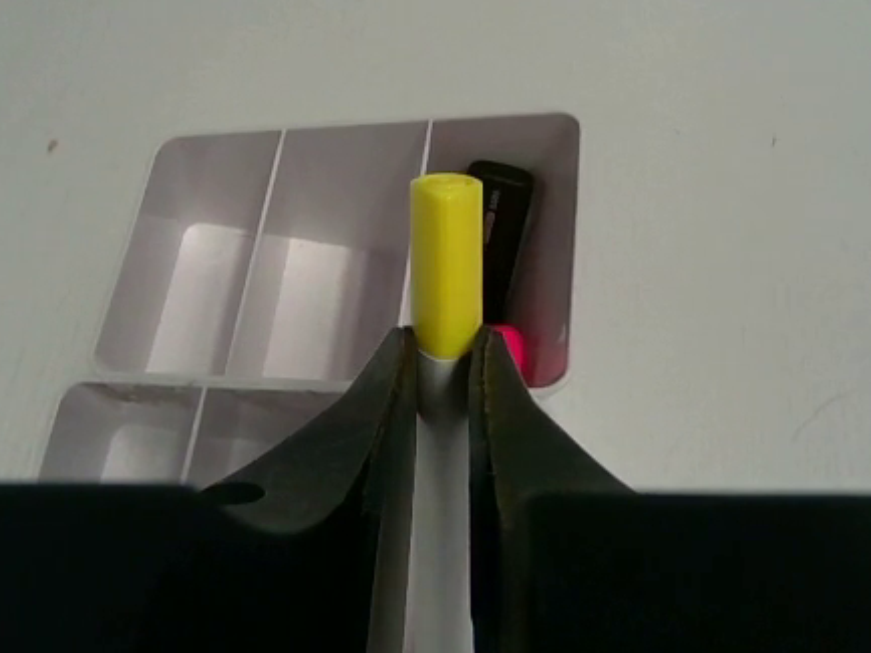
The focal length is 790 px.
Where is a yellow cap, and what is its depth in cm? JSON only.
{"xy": [445, 262], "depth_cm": 13.1}
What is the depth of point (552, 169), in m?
0.274
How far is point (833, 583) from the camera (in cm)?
3.2
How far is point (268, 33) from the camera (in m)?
0.405
